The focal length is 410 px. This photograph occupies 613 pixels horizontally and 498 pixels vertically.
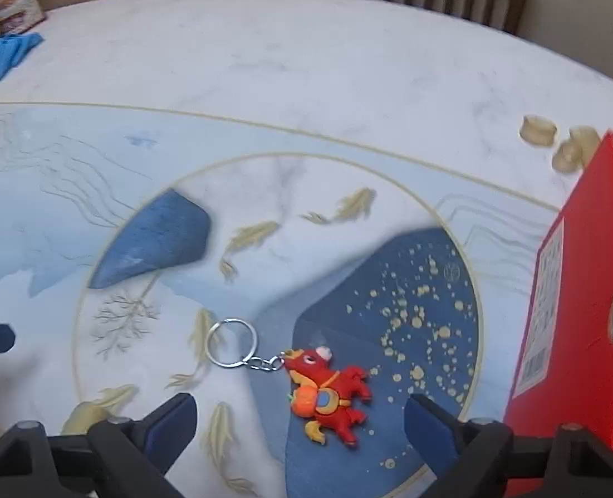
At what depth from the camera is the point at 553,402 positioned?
0.449 feet

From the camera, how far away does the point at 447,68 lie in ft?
1.239

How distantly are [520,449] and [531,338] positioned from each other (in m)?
0.143

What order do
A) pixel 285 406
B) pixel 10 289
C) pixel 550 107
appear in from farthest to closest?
pixel 550 107 > pixel 10 289 > pixel 285 406

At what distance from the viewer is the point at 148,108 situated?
361 mm

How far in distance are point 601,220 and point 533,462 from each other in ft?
0.406

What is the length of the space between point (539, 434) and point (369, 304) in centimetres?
12.1

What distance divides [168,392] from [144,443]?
0.434ft

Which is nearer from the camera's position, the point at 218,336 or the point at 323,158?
the point at 218,336

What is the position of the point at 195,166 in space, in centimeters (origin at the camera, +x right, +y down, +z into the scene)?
(-8.5, -6.5, 30.8)

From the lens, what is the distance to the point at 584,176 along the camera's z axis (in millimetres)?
184

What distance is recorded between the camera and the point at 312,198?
0.282m

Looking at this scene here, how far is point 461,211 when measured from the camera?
271mm

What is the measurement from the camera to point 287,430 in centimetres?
19.4

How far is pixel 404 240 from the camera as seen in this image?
258 millimetres

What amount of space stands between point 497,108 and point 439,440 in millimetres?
331

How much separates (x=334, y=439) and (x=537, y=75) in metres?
0.423

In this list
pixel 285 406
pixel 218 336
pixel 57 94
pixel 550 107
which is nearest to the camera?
pixel 285 406

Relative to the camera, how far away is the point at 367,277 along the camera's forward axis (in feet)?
0.799

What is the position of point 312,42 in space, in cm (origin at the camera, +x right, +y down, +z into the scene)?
(0.6, -22.6, 41.2)

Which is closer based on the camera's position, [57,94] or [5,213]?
[5,213]

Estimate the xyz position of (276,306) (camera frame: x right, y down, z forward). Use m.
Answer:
(-0.017, 0.033, 0.236)
